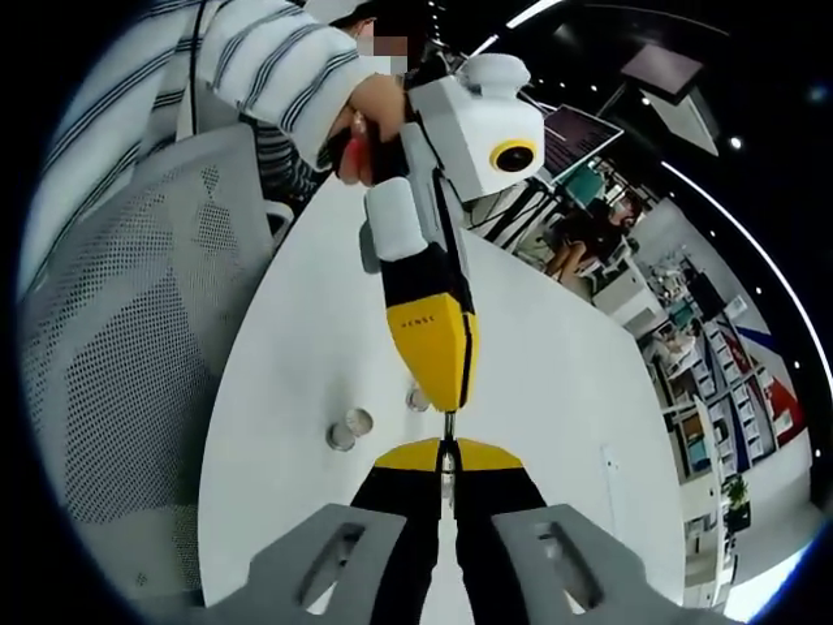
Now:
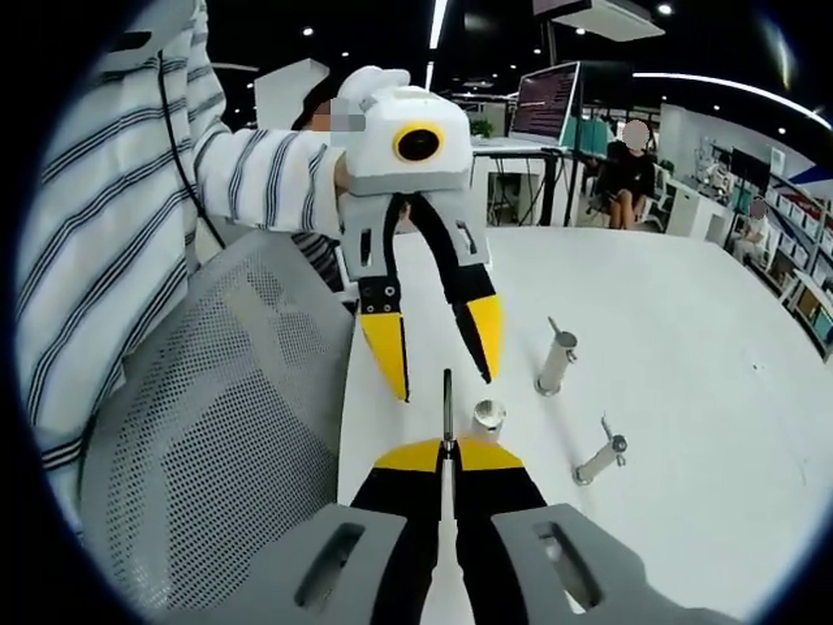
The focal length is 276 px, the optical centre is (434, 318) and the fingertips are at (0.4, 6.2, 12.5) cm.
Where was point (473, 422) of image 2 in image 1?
[344, 425]
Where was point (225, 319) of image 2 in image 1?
[156, 220]
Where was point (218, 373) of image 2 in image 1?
[131, 279]
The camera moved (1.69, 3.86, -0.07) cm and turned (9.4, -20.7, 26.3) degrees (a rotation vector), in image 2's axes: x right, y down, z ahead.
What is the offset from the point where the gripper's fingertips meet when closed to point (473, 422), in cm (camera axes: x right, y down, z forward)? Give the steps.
In image 1: (344, 425)
Lens distortion: too large to triangulate
Depth ≈ 16.4 cm
Right of the camera ≈ 2.5 cm
Down from the camera ≈ 6.6 cm
Offset = (right, down, depth) - fingertips = (2.5, 6.6, 16.4) - (0.4, 6.2, 12.5) = (2.1, 0.4, 3.9) cm
Is that point where the fingertips would close? no
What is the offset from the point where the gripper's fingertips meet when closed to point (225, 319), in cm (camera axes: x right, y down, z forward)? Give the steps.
In image 1: (156, 220)
Lens distortion: too large to triangulate
Depth ≈ 18.4 cm
Right of the camera ≈ -17.7 cm
Down from the camera ≈ 0.1 cm
Offset = (right, down, depth) - fingertips = (-17.7, 0.1, 18.4) - (0.4, 6.2, 12.5) = (-18.1, -6.1, 5.9) cm
Is that point where the fingertips would close? no
